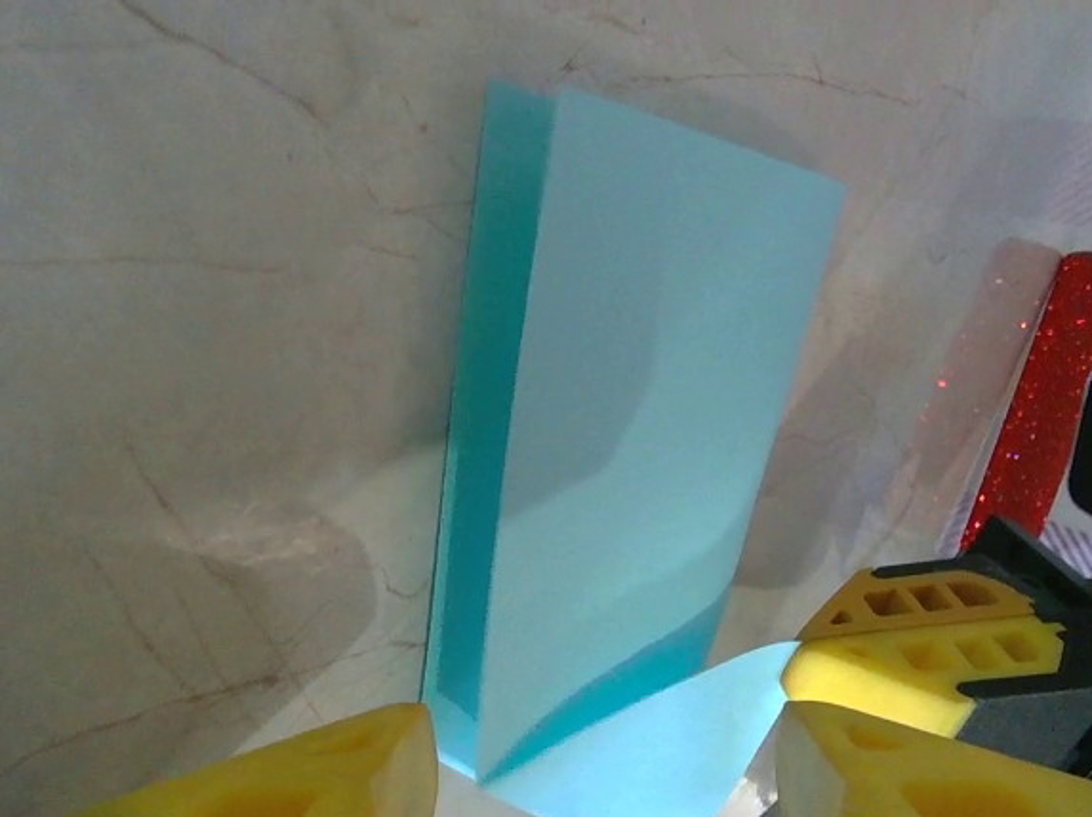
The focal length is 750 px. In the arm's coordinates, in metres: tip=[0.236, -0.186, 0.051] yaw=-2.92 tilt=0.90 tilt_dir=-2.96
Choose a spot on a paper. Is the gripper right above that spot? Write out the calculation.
Paper: at (650, 256)
Where the gripper would land: (414, 623)
Gap right in the picture ≈ 0.045 m
Gap up in the picture ≈ 0.047 m
Picture right, in the arm's axes = (cos(yaw), sin(yaw)) = (cos(-2.92), sin(-2.92)) = (-0.976, -0.220)
Picture up, in the arm's axes = (-sin(yaw), cos(yaw)) = (0.220, -0.976)
Move = gap right × picture right + gap up × picture up = 0.045 × (-0.976, -0.220) + 0.047 × (0.220, -0.976) = (-0.034, -0.056) m
Goal = tip + move = (0.236, -0.186) + (-0.034, -0.056) = (0.202, -0.242) m
Length of the move = √((-0.034)² + (-0.056)²) = 0.066 m
Lined up (within 0.02 m)? 0.066 ≥ 0.02, so no
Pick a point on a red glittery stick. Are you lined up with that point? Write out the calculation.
Red glittery stick: at (1091, 290)
Where the gripper would land: (414, 623)
Gap right in the picture ≈ 0.447 m
Gap up in the picture ≈ -0.040 m, ignoring height (the point only appears above the landing spot because of the viewpoint)
Picture right, in the arm's axes = (cos(yaw), sin(yaw)) = (cos(-2.92), sin(-2.92)) = (-0.976, -0.220)
Picture up, in the arm's axes = (-sin(yaw), cos(yaw)) = (0.220, -0.976)
Move = gap right × picture right + gap up × picture up = 0.447 × (-0.976, -0.220) + (-0.040) × (0.220, -0.976) = (-0.445, -0.059) m
Goal = tip + move = (0.236, -0.186) + (-0.445, -0.059) = (-0.209, -0.245) m
Length of the move = √((-0.445)² + (-0.059)²) = 0.449 m
Lined up (within 0.02 m)? 0.449 ≥ 0.02, so no
